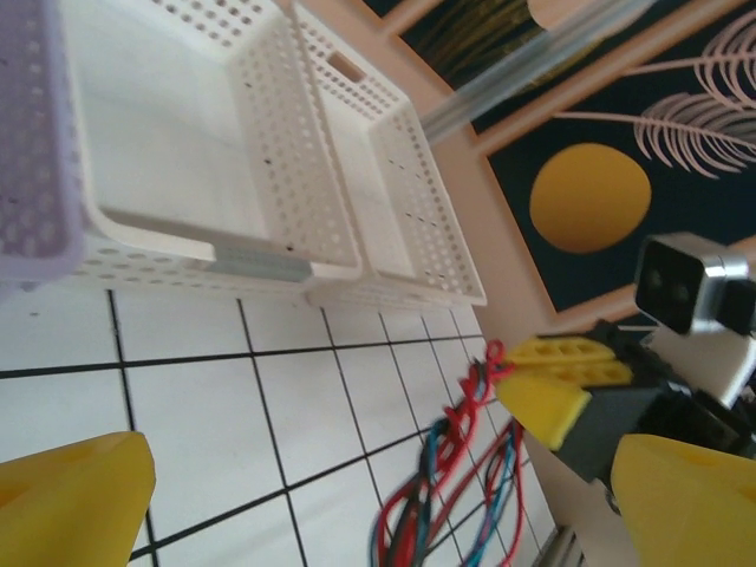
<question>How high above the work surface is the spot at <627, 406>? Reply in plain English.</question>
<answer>Relative to the work surface, the height of the spot at <627, 406> is 23.0 cm.</answer>
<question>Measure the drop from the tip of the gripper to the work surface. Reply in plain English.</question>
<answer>The tool tip's height over the work surface is 20.7 cm.</answer>
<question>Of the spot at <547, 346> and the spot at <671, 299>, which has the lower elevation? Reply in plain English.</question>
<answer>The one that's lower is the spot at <547, 346>.</answer>
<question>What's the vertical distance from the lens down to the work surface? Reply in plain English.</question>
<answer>The camera is 26.4 cm above the work surface.</answer>
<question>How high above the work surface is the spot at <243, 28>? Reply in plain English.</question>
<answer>The spot at <243, 28> is 4.8 cm above the work surface.</answer>
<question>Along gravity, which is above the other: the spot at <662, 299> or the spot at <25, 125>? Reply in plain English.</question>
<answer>The one that's higher is the spot at <662, 299>.</answer>
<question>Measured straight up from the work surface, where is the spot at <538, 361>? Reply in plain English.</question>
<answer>The spot at <538, 361> is 20.1 cm above the work surface.</answer>
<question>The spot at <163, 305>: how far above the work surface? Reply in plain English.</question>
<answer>The spot at <163, 305> is 0.0 cm above the work surface.</answer>
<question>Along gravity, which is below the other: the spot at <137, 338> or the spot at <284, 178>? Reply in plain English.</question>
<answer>The one that's lower is the spot at <137, 338>.</answer>
